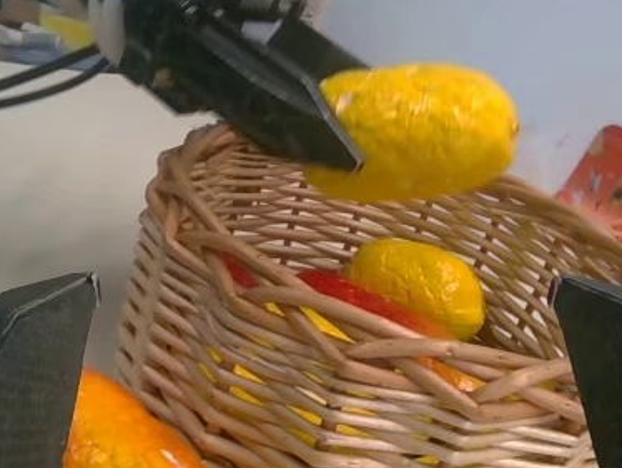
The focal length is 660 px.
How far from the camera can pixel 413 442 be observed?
0.175 meters

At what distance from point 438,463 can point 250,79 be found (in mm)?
121

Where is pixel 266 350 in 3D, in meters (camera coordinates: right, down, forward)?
(-0.012, 0.032, 0.178)

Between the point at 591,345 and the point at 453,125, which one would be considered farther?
the point at 453,125

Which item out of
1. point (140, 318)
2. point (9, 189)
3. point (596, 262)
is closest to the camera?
point (140, 318)

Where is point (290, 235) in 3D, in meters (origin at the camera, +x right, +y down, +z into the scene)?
(-0.011, 0.001, 0.338)

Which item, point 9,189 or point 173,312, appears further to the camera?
point 9,189

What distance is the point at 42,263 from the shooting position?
332mm

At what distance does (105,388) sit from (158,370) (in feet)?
0.086

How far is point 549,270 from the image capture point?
320 mm

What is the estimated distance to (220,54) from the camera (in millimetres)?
200

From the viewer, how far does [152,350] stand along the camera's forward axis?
20.6cm

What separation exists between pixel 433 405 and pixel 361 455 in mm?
24

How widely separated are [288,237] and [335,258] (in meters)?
0.032

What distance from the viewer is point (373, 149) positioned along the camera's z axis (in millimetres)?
203

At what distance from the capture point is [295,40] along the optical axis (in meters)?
0.269

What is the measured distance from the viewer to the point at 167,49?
21.3 cm

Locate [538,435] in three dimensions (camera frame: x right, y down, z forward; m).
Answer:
(0.061, 0.054, 0.177)

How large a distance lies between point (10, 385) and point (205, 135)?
0.189m

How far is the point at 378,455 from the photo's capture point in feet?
0.582

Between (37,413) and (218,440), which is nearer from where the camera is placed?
(37,413)

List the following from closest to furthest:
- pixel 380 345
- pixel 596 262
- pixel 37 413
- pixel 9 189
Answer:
pixel 37 413
pixel 380 345
pixel 596 262
pixel 9 189

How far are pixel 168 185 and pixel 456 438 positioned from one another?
11.2cm
